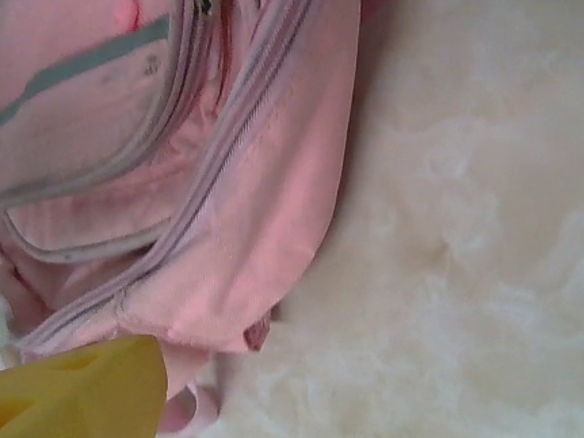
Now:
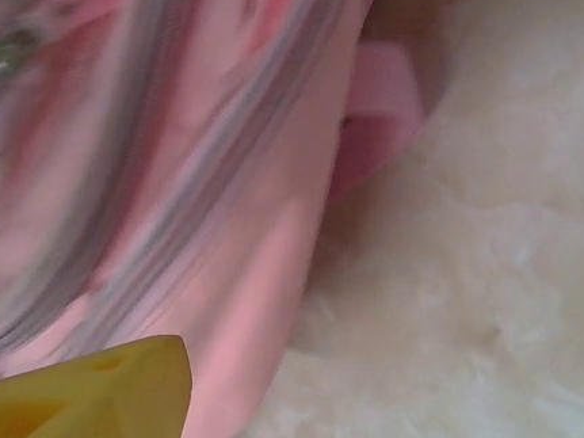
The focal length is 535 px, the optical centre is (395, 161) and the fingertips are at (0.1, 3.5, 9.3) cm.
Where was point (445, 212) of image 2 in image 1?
[385, 143]
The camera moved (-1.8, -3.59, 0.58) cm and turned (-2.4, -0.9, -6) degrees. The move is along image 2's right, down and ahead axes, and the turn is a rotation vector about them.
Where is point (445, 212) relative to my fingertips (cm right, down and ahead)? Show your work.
In image 1: (385, 143)
Lens distortion: small
With the camera's turn undone = (385, 143) rotated by (2.4, 0.9, 6) degrees = (396, 120)
Shift in y = 120 - 212 = -92 px
Pixels from centre = 120 - 161 = -41 px
Depth = (focal length · move down - pixels from centre · move ahead) / shift = (535 · (-3.59) - (-41) · 0.58) / (-92) = (-1920.65 - (-23.78)) / (-92) = -1896.87 / (-92) = 20.6 cm
Right of the camera = (x - centre x) · depth / focal length = (445 - 395) · 20.6 / 535 = 1.9 cm
Down from the camera = (y - centre y) · depth / focal length = (212 - 161) · 20.6 / 535 = 2.0 cm
From the fingertips = (right, down, depth) - fingertips = (1.9, 2.0, 20.6) - (0.1, 3.5, 9.3) = (1.8, -1.5, 11.3) cm
Would the fingertips close on that exact spot? no
